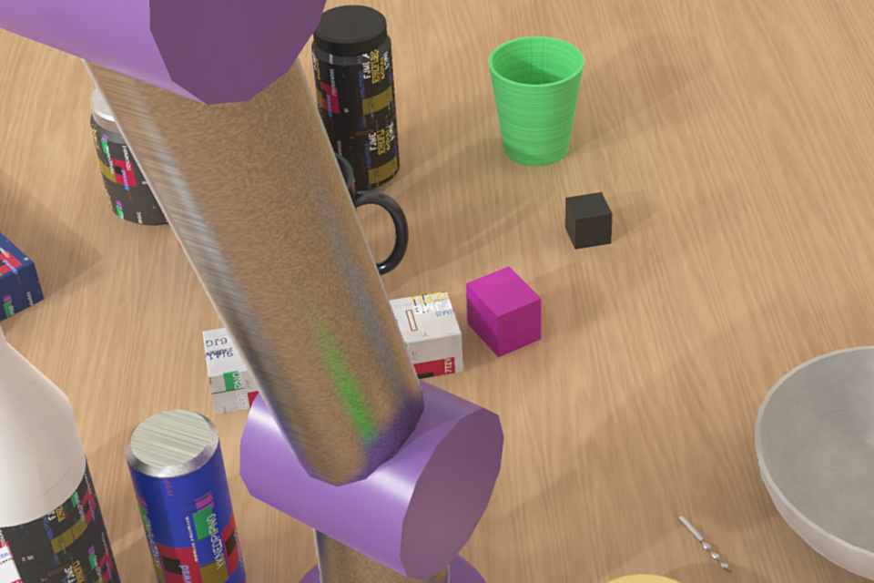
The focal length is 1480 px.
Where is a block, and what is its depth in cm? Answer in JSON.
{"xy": [588, 220], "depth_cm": 115.4}
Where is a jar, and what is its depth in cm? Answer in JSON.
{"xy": [358, 91], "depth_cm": 117.4}
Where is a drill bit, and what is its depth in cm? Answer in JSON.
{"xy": [705, 544], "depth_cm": 93.2}
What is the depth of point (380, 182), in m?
1.235
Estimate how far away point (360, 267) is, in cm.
63.3
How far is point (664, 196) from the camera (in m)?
1.219
